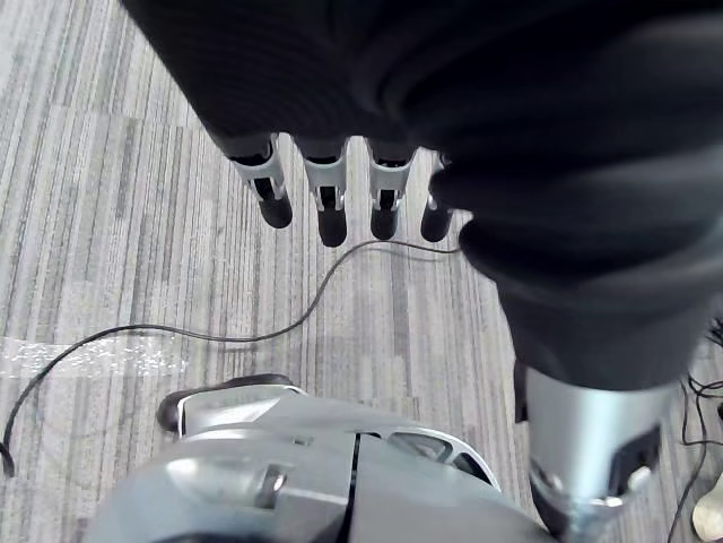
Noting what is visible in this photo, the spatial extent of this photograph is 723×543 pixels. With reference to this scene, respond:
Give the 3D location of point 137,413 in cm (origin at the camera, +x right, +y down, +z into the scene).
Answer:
(-34.5, 19.1, 50.7)

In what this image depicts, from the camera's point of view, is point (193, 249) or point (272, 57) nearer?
point (272, 57)

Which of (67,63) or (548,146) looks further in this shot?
(67,63)

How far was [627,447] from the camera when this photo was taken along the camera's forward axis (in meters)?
0.069

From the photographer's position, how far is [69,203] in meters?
0.527

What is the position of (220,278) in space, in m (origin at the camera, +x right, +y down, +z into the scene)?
(-0.251, -0.008, 0.571)

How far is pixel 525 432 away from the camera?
0.701m

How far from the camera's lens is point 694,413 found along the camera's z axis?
0.859 meters

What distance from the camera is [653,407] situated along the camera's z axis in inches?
2.58

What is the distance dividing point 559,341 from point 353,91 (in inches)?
2.39

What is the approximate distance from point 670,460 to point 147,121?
1.315 m

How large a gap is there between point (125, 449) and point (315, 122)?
605 mm

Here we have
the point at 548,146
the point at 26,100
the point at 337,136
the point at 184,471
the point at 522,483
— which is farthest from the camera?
the point at 522,483

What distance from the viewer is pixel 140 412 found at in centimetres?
50.9

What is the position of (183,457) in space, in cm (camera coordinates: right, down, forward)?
(-6.3, 5.8, 11.5)

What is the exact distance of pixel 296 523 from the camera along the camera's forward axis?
10.7 centimetres

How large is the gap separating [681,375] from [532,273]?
36 mm

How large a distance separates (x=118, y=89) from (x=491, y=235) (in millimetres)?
751

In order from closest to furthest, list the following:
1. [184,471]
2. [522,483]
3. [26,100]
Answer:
[184,471], [26,100], [522,483]

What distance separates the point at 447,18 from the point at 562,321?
0.050 m

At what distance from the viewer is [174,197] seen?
571 mm

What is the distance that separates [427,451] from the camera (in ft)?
0.532

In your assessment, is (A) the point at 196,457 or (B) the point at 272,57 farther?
(A) the point at 196,457
